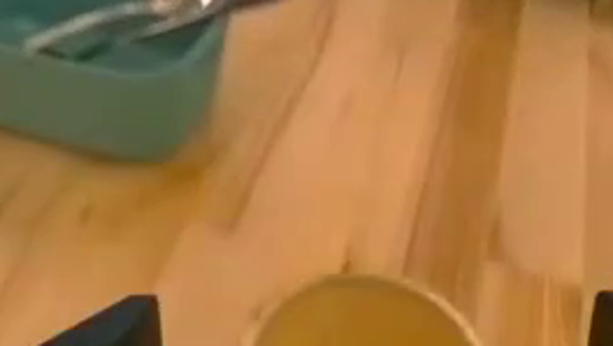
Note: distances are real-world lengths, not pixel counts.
[INFO] the spot at x=363, y=131 to the spot at x=488, y=159 straight line: 0.067m.
[INFO] camera range to the spot at x=126, y=284: 0.310m.
[INFO] the spot at x=363, y=131 camera depth: 0.396m.
[INFO] measured depth of the spot at x=231, y=135: 0.383m.
[INFO] estimated depth of the spot at x=335, y=200: 0.357m.
[INFO] the spot at x=488, y=159/the spot at x=156, y=270 closer to camera: The spot at x=156, y=270.
